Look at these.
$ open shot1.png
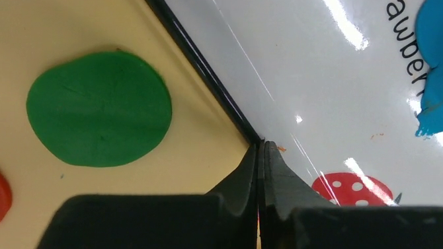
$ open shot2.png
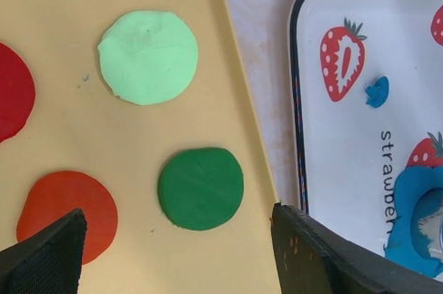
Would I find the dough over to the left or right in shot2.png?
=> Left
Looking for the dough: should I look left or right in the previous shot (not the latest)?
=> Left
